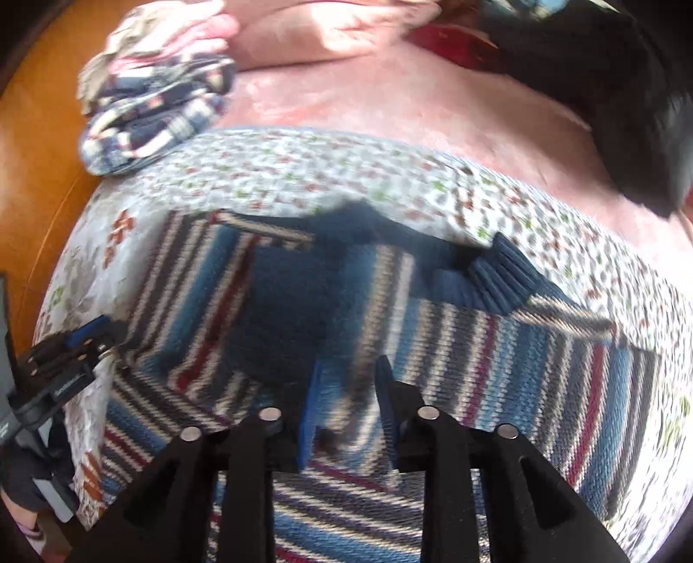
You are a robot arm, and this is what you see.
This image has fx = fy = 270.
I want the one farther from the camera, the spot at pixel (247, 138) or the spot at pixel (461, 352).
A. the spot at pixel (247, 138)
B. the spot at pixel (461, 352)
A
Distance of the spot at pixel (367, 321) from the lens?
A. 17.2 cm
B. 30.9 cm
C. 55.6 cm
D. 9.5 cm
A
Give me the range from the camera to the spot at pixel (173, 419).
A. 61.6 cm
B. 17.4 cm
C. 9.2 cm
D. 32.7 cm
B
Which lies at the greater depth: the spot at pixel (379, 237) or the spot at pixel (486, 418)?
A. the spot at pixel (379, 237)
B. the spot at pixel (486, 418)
A
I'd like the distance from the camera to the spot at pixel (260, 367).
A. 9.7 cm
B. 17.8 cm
B
